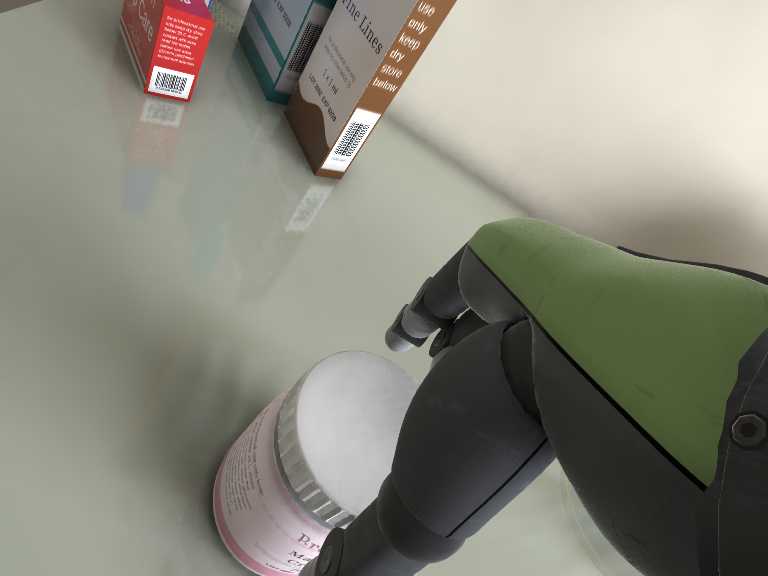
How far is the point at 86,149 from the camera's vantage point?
0.956ft

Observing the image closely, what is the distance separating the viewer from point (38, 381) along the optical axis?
0.203m

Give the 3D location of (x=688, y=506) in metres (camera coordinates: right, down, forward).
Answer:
(0.035, 0.025, 0.053)

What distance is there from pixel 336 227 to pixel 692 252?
535 millimetres

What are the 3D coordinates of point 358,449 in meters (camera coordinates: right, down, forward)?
(-0.009, 0.057, 0.164)

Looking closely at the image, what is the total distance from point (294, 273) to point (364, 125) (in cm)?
14.6

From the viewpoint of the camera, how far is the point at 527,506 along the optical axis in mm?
314

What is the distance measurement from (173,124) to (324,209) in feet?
0.425

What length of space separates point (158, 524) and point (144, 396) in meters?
0.059

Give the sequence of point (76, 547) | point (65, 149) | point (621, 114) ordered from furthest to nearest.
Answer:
point (621, 114), point (65, 149), point (76, 547)

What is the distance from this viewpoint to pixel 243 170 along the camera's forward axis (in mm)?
362

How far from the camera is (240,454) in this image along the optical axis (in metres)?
0.189

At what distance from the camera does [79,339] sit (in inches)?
8.74

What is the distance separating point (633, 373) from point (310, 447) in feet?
0.385

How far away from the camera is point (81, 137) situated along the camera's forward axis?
295 mm

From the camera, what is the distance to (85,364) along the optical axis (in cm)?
21.7

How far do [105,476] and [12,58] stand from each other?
28.3cm

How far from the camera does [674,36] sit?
47.5 cm

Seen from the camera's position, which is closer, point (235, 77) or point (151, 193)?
point (151, 193)

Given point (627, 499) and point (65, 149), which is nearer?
point (627, 499)

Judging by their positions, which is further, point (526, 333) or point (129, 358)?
point (129, 358)

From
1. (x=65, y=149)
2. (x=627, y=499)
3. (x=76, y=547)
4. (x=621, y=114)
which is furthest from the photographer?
(x=621, y=114)

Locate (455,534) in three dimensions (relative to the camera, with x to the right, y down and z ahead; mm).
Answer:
(15, 52, 98)
